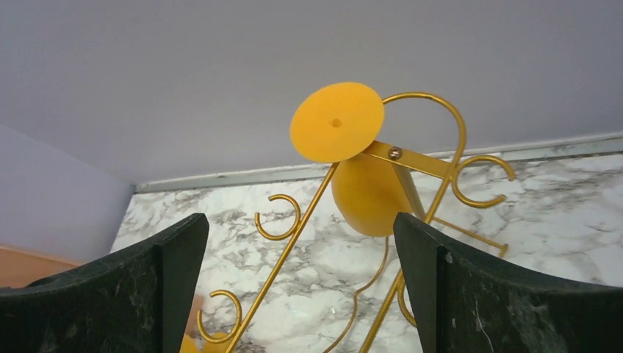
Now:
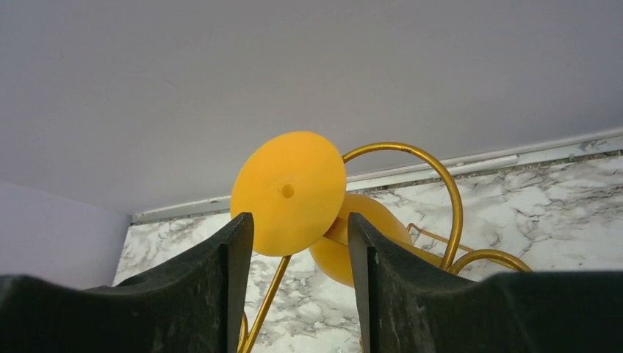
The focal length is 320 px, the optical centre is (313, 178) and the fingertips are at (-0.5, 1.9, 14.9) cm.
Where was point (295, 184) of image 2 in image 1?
[342, 119]
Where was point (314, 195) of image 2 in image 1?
[357, 126]
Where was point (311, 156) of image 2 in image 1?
[356, 99]
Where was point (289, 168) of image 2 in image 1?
[338, 107]
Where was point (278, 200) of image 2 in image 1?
[329, 128]
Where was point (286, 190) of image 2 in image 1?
[335, 122]
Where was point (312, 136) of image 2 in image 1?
[358, 85]
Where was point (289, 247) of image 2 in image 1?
[336, 156]
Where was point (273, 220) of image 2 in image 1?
[323, 140]
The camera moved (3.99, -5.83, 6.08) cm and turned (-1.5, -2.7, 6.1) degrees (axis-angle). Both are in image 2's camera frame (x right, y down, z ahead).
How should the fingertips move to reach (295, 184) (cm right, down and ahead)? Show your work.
Match in image 1: (342, 119)
Lens distortion: small
With the camera's turn undone = (342, 119) rotated by (1.5, 2.7, -6.1) degrees = (350, 106)
Disparity in y = 106 − 184 = -78 px
Pixels from centre = 106 − 178 = -72 px
Depth = (focal length × move down − pixels from centre × move ahead) ÷ disparity = (320 × (-5.83) − (-72) × 6.08) ÷ (-78) = (-1865.6 − (-437.76)) ÷ (-78) = -1427.84 ÷ (-78) = 18.3 cm
Right of the camera = (x − centre x) × depth ÷ focal length = (295 − 313) × 18.3 ÷ 320 = -1.0 cm
Down from the camera = (y − centre y) × depth ÷ focal length = (184 − 178) × 18.3 ÷ 320 = 0.3 cm
Offset = (right, down, depth) − fingertips = (-1.0, 0.3, 18.3) − (-0.5, 1.9, 14.9) = (-0.5, -1.6, 3.4) cm
Between the fingers? no
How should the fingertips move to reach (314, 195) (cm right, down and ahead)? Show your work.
Match in image 1: (357, 126)
Lens distortion: small
With the camera's turn undone = (357, 126) rotated by (1.5, 2.7, -6.1) degrees = (366, 112)
Disparity in y = 112 − 195 = -83 px
Pixels from centre = 112 − 178 = -66 px
Depth = (focal length × move down − pixels from centre × move ahead) ÷ disparity = (320 × (-5.83) − (-66) × 6.08) ÷ (-83) = (-1865.6 − (-401.28)) ÷ (-83) = -1464.32 ÷ (-83) = 17.6 cm
Right of the camera = (x − centre x) × depth ÷ focal length = (314 − 313) × 17.6 ÷ 320 = 0.1 cm
Down from the camera = (y − centre y) × depth ÷ focal length = (195 − 178) × 17.6 ÷ 320 = 0.9 cm
Offset = (right, down, depth) − fingertips = (0.1, 0.9, 17.6) − (-0.5, 1.9, 14.9) = (0.6, -1.0, 2.7) cm
Between the fingers? no
